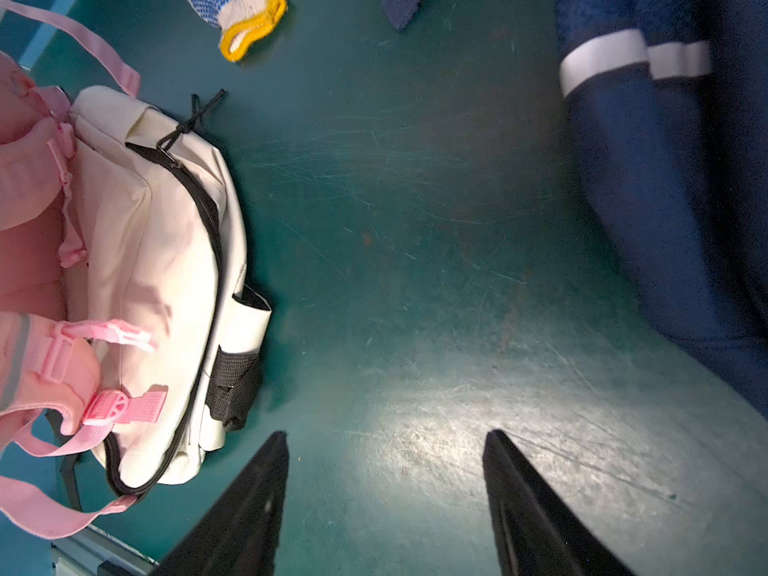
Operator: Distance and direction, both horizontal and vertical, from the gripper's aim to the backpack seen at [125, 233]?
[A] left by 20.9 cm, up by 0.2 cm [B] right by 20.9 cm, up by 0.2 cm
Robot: A
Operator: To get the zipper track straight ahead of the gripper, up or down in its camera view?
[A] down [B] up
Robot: B
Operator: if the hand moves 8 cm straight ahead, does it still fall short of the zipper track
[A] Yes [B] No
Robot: A
